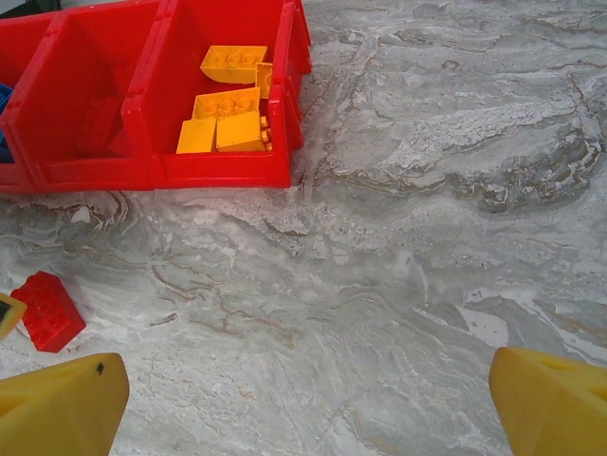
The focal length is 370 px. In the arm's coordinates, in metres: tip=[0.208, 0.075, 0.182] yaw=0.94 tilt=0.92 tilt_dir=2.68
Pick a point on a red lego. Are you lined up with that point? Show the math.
Red lego: pixel (53, 322)
Spot straight below the gripper: (364, 393)
Gap right in the picture: about -0.239 m
Gap up in the picture: about 0.054 m
Picture right, in the arm's axes = (cos(yaw), sin(yaw)) = (cos(0.94), sin(0.94)) = (0.590, 0.808)
Picture up, in the arm's axes = (-sin(yaw), cos(yaw)) = (-0.808, 0.590)
Move = gap right * picture right + gap up * picture up = -0.239 * (0.590, 0.808) + 0.054 * (-0.808, 0.590) = (-0.185, -0.161) m
New position = tip + move = (0.208, 0.075) + (-0.185, -0.161) = (0.023, -0.086) m
Distance to move = sqrt((-0.185)^2 + (-0.161)^2) = 0.245 m
Lined up (within 0.02 m)? 0.245 >= 0.02, so no
